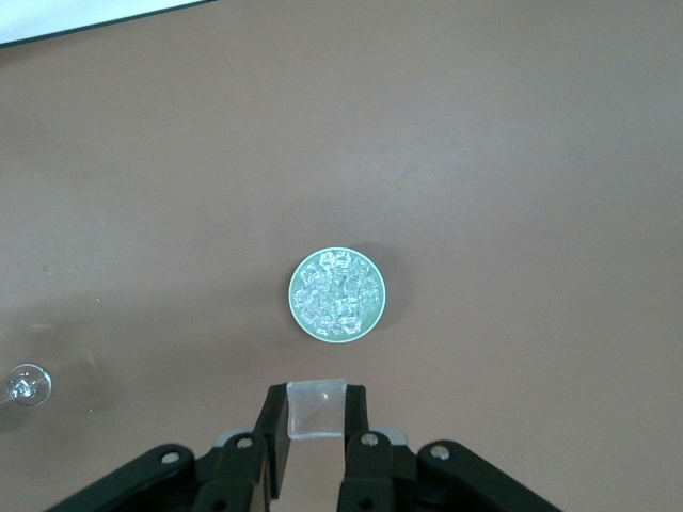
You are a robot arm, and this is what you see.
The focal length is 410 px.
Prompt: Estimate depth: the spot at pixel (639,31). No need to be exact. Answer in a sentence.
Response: I'd say 58 cm.

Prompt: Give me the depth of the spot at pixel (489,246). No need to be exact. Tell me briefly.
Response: Close to 61 cm.

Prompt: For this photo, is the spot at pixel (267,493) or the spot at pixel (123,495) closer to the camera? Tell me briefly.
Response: Looks like the spot at pixel (123,495).

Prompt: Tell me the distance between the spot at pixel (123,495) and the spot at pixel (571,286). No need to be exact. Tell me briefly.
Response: 65 cm or so.

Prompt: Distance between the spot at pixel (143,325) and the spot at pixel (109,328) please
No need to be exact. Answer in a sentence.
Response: It's about 5 cm.

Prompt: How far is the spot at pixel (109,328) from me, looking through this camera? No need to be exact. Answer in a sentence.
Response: The depth is 64 cm.

